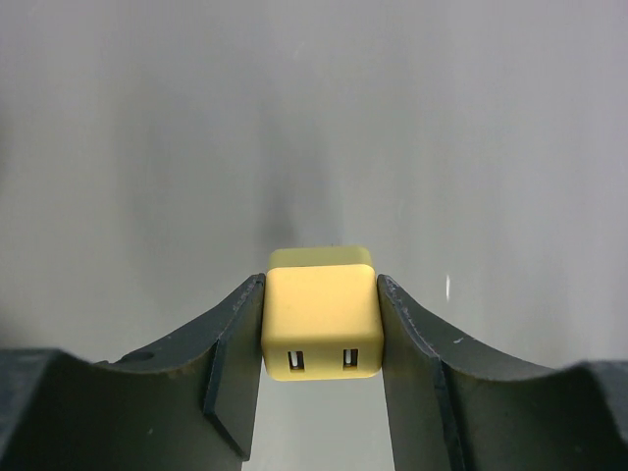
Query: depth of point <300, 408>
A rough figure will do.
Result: Roughly 20cm.
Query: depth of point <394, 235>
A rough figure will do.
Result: Roughly 21cm.
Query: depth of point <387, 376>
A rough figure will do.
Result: Roughly 12cm.
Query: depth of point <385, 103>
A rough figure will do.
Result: Roughly 21cm.
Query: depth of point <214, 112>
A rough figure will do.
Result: Roughly 18cm.
